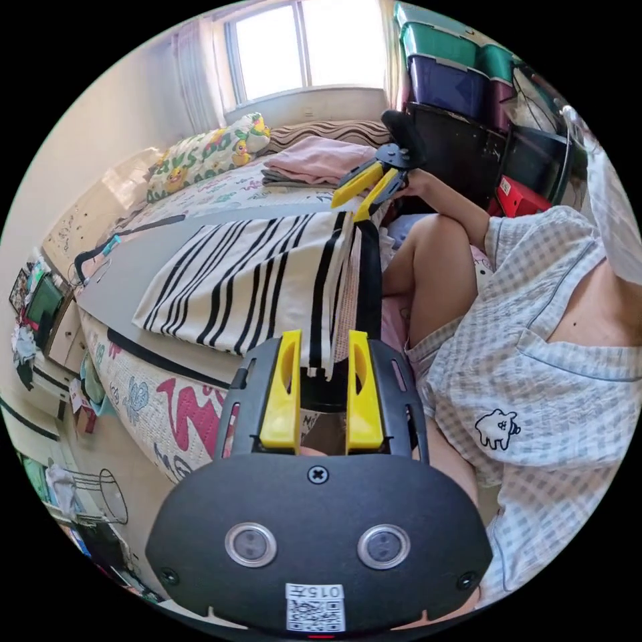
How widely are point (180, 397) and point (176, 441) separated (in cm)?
8.0

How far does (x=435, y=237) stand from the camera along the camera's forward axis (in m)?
0.42

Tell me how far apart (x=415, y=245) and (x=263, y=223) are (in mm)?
453

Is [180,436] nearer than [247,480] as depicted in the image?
No

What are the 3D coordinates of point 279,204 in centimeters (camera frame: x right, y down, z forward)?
(-16.1, -44.3, 58.2)

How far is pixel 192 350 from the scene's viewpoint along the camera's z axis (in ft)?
0.97

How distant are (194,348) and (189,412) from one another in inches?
4.62

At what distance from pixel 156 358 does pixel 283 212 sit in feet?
1.74

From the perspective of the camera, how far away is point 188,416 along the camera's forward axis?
0.25 metres

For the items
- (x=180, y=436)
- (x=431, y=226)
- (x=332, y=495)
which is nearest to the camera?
(x=332, y=495)

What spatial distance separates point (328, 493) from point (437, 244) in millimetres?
566

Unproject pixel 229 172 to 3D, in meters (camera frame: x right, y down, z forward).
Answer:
(-0.759, -1.248, 1.085)

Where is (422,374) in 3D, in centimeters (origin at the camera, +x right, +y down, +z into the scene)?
(34.2, 16.4, 58.4)

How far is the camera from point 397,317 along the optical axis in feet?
2.33

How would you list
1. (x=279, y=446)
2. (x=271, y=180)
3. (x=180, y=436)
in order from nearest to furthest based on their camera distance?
(x=279, y=446) < (x=180, y=436) < (x=271, y=180)

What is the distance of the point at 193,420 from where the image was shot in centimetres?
24.3

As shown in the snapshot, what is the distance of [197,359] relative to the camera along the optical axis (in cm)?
28.7

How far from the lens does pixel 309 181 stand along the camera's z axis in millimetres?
639

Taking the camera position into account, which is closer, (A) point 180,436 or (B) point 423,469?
(B) point 423,469

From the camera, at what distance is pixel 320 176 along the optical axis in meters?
0.62

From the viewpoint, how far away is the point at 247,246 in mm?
409

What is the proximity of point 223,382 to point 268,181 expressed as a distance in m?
0.89

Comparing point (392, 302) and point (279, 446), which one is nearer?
point (279, 446)
